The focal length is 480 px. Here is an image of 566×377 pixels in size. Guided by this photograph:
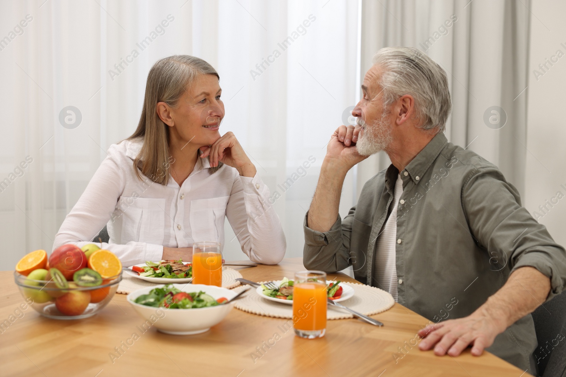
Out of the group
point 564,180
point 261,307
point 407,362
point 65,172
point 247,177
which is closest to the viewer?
point 407,362

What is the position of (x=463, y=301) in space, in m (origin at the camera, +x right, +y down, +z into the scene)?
(0.54, 0.34, 1.44)

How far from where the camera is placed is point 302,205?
2998 mm

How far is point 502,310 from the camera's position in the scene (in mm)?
1026

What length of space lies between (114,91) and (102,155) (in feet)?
1.19

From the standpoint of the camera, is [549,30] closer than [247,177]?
No

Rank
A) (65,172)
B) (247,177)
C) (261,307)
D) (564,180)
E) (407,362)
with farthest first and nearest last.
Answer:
(564,180)
(65,172)
(247,177)
(261,307)
(407,362)

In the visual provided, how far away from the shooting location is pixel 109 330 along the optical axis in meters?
1.03

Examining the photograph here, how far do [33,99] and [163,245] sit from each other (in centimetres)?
130

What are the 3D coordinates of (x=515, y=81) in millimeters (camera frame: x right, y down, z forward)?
(1526, -705, 3180)

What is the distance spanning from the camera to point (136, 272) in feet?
4.77

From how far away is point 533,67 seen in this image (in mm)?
3105

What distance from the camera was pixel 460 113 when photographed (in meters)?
3.12

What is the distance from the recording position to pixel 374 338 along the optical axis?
1.00m

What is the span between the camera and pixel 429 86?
5.27 ft

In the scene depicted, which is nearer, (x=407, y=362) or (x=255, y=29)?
(x=407, y=362)

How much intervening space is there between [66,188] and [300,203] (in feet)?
4.40

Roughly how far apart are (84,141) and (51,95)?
11.6 inches

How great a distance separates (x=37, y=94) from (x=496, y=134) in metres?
2.75

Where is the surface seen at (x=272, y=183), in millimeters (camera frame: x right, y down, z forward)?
(-62, -27, 2887)

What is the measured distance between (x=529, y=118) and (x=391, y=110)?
194 centimetres

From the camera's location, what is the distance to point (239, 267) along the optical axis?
171 cm

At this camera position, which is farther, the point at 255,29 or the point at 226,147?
the point at 255,29
